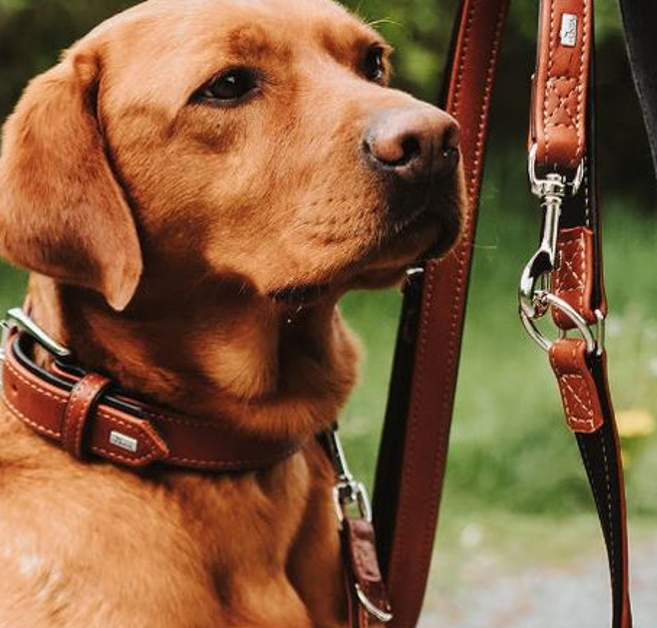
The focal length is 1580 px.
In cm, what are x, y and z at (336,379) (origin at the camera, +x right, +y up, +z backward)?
(1, -10, -239)

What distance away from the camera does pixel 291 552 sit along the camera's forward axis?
90.9 inches

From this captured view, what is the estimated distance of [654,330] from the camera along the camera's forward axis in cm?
580

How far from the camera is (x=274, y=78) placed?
92.4 inches

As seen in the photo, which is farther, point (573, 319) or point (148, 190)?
point (148, 190)

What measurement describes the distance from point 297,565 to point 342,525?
0.09 meters

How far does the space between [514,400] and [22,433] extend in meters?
3.35

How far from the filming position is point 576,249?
1846 mm

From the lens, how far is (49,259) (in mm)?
2190

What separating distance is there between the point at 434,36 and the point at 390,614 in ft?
20.3

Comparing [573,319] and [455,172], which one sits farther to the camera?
[455,172]

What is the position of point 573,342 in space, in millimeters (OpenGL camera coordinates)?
(275, -32, -1787)

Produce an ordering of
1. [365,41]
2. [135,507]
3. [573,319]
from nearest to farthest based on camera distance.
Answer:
1. [573,319]
2. [135,507]
3. [365,41]

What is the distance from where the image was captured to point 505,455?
5119 millimetres

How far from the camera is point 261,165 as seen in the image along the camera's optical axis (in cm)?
228

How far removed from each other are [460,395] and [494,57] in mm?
3335

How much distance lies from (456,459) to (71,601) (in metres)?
3.11

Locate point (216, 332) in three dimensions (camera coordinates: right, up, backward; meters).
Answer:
(-0.16, -0.03, -2.28)

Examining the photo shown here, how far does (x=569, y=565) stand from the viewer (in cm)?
466

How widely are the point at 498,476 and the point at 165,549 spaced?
3.06 metres

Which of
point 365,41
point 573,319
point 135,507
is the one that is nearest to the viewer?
point 573,319

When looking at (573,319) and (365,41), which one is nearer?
(573,319)

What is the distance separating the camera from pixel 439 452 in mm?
2273
